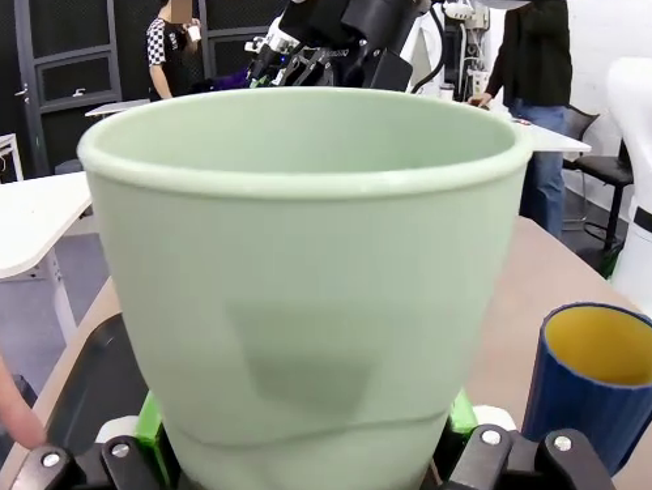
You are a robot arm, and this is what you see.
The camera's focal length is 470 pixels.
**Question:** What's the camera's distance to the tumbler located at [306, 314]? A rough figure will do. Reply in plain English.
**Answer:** In this image, the depth of the tumbler located at [306, 314] is roughly 63 millimeters.

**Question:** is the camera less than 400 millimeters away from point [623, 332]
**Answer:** yes

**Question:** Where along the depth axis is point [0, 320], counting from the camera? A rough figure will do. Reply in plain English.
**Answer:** From the lens, point [0, 320] is about 2074 millimeters away.

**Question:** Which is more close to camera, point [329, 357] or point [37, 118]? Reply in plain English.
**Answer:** Measured from the camera, the closer of point [329, 357] and point [37, 118] is point [329, 357].

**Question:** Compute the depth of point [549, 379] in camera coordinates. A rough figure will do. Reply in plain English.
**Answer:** The z-distance from the camera to point [549, 379] is 206 millimeters.

